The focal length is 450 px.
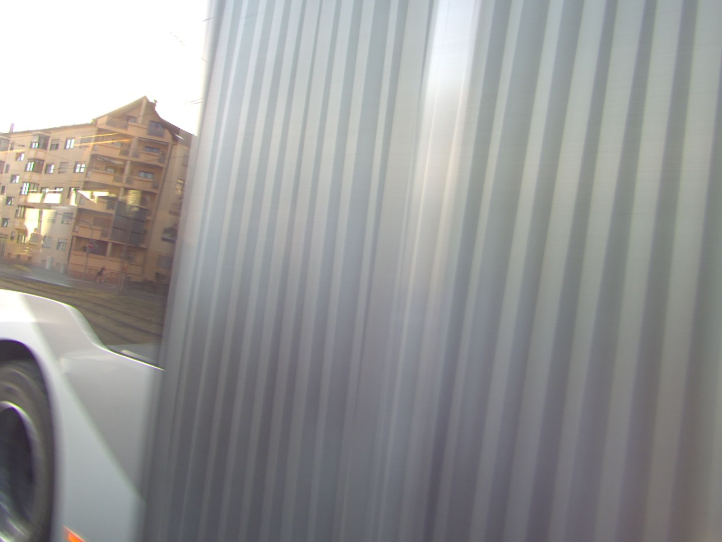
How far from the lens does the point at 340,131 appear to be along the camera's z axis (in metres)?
1.23

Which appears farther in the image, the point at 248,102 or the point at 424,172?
the point at 248,102

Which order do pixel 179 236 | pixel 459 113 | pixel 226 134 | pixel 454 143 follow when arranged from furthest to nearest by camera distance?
pixel 179 236 > pixel 226 134 > pixel 454 143 > pixel 459 113

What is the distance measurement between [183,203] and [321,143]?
0.44 m

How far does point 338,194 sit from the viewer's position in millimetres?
1146

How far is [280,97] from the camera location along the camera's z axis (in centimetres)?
131

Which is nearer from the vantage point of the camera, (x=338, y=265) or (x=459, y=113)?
(x=459, y=113)

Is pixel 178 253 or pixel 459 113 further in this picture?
pixel 178 253

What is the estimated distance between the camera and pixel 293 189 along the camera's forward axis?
1302 mm

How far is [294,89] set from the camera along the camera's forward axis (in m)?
1.20

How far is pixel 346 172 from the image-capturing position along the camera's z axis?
4.19 ft

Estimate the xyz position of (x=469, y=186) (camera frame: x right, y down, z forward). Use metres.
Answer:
(0.24, -0.18, 1.02)

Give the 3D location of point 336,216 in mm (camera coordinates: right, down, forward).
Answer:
(-66, -141, 1199)

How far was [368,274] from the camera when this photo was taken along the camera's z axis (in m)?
1.12

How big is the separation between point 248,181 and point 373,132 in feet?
1.42

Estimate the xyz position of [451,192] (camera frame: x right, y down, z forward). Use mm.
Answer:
(206, -174, 1031)

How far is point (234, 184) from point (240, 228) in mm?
141

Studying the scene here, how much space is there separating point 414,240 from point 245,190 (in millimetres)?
592

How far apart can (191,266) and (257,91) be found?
0.50 metres

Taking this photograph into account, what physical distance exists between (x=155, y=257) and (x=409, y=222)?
0.88 m

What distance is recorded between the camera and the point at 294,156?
1.28m

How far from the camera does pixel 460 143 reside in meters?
1.11

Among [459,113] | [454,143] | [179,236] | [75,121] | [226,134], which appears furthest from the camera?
[75,121]
